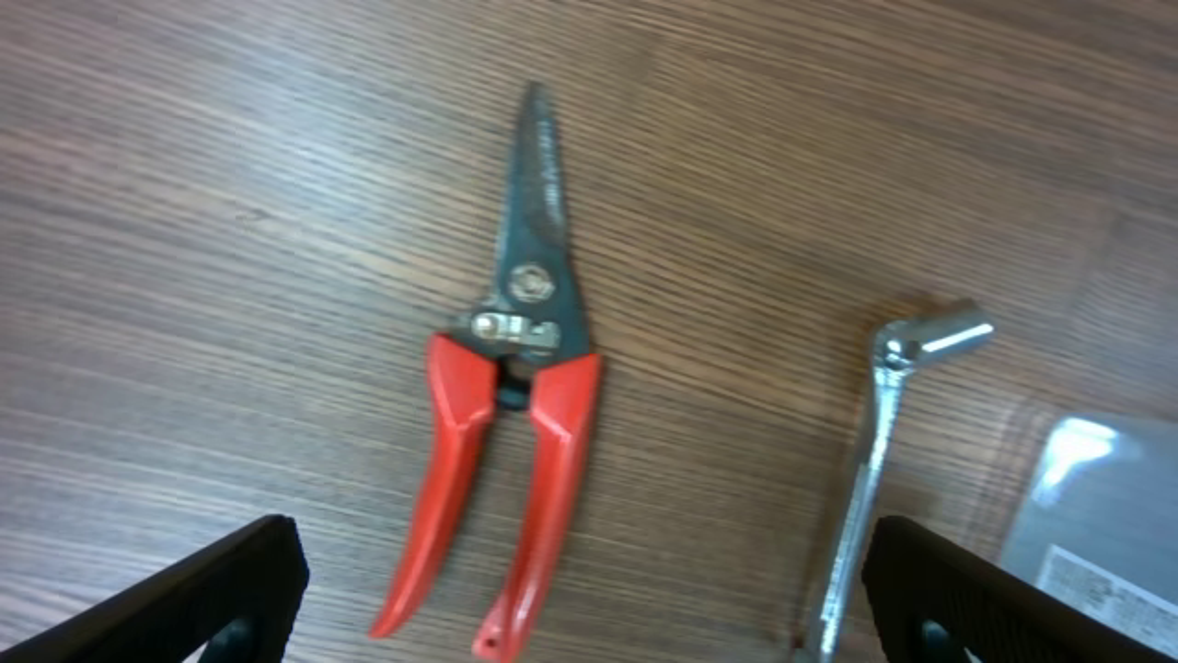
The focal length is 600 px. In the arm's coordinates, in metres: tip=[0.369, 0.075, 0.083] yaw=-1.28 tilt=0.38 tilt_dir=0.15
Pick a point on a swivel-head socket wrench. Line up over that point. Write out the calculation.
Swivel-head socket wrench: at (913, 341)
Going straight down, the gripper lands at: (571, 428)
Error right in the image: about 0.106 m
Error up in the image: about 0.026 m
Image right, in the arm's axes = (cos(yaw), sin(yaw)) = (cos(-1.28), sin(-1.28)) = (0.287, -0.958)
Image up, in the arm's axes = (-sin(yaw), cos(yaw)) = (0.958, 0.287)
Move = error right * image right + error up * image up = 0.106 * (0.287, -0.958) + 0.026 * (0.958, 0.287) = (0.055, -0.094) m
Target = tip + move = (0.369, 0.075) + (0.055, -0.094) = (0.424, -0.019) m
Distance to move = sqrt(0.055^2 + (-0.094)^2) = 0.109 m
Lined up before moving (within 0.02 m)? 0.109 >= 0.02, so no
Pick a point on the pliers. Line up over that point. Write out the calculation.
Pliers: at (512, 358)
Going straight down, the gripper lands at: (571, 428)
Error right in the image: about -0.017 m
Error up in the image: about 0.020 m
Image right, in the arm's axes = (cos(yaw), sin(yaw)) = (cos(-1.28), sin(-1.28)) = (0.287, -0.958)
Image up, in the arm's axes = (-sin(yaw), cos(yaw)) = (0.958, 0.287)
Move = error right * image right + error up * image up = -0.017 * (0.287, -0.958) + 0.020 * (0.958, 0.287) = (0.014, 0.022) m
Target = tip + move = (0.369, 0.075) + (0.014, 0.022) = (0.383, 0.097) m
Distance to move = sqrt(0.014^2 + 0.022^2) = 0.026 m
Lined up before moving (within 0.02 m)? 0.026 >= 0.02, so no
